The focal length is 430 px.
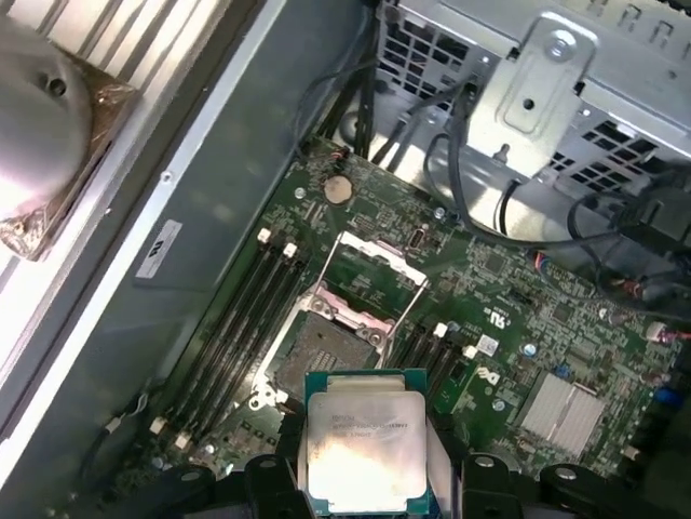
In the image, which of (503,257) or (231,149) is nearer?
(231,149)

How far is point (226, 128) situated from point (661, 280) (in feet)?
0.97

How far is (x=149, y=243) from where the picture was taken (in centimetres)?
18.7

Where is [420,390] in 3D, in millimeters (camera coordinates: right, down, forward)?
(29, 47, 159)

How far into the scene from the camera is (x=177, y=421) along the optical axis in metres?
0.29

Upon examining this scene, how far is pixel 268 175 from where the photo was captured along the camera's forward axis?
286mm

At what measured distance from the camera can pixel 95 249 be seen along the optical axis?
0.521ft

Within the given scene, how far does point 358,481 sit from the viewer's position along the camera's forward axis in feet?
0.49

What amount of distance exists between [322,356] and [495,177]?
0.602 feet

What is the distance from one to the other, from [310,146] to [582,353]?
9.51 inches

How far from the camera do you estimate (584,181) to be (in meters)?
0.31

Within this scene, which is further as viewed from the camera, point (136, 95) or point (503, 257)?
point (136, 95)

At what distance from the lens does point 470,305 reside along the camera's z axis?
30.2cm

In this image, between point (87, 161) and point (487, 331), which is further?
point (87, 161)

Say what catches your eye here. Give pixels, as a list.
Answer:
- cpu cover (387,257)

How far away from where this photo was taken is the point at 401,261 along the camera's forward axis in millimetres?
257

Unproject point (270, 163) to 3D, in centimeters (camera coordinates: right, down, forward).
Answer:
(-4.7, -6.5, 27.9)

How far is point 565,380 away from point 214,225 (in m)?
0.25
